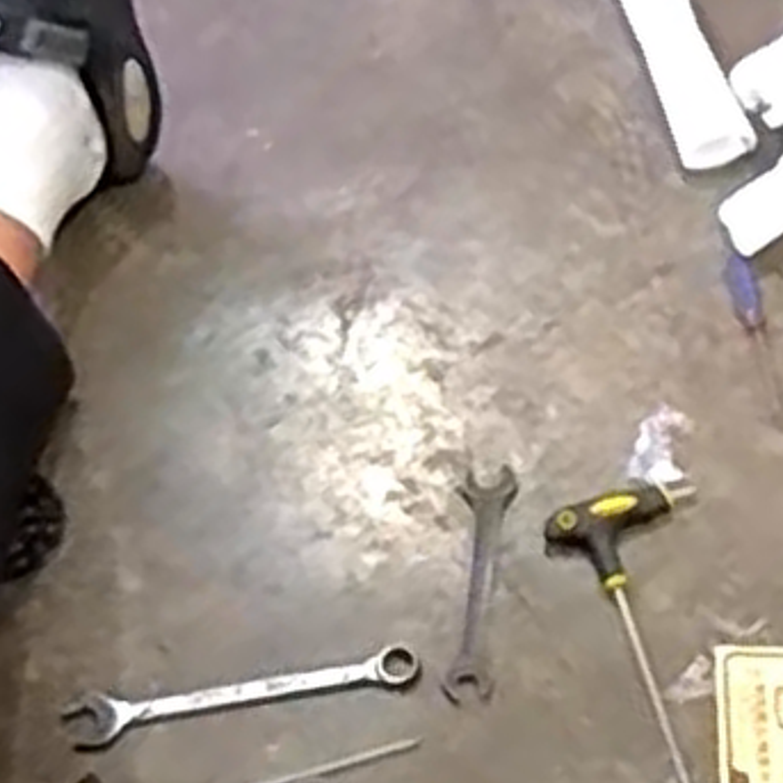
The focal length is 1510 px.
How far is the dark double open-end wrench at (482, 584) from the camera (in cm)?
93.4
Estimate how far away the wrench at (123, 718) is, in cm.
90.5
